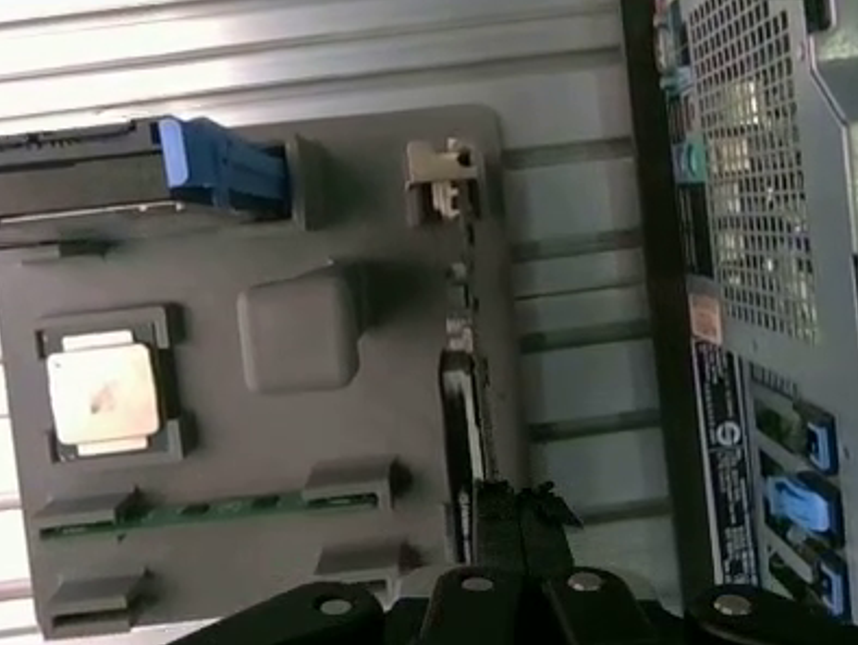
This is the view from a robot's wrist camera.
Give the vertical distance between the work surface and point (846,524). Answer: Its height is 15.0 centimetres.
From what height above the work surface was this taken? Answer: It's 37.2 centimetres up.
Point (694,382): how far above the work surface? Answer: It's 1.6 centimetres up.
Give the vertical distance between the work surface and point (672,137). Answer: It's 2.0 centimetres up.
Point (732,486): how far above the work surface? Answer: Its height is 1.7 centimetres.
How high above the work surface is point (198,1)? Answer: It's 0.0 centimetres up.
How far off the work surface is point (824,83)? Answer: It's 15.8 centimetres up.
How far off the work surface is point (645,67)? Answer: Its height is 1.8 centimetres.
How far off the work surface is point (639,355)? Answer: Its height is 0.0 centimetres.
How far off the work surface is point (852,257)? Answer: Its height is 16.7 centimetres.
